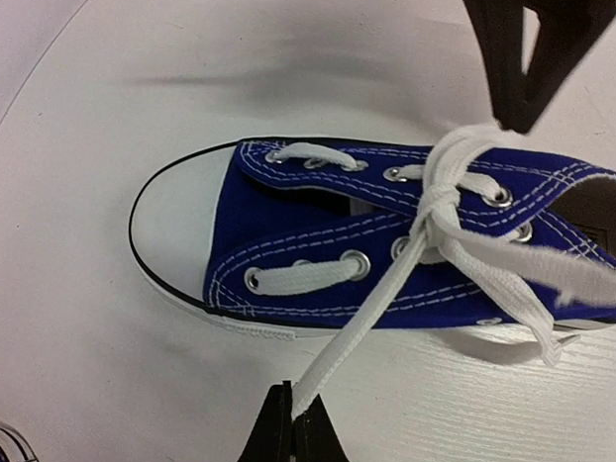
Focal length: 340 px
measured depth of the surface at 265,205 = 12.0 cm
measured depth of the surface at 168,78 = 21.6 cm
measured depth of the surface at 256,37 = 21.3 cm
measured depth of the surface at 161,184 = 13.8 cm
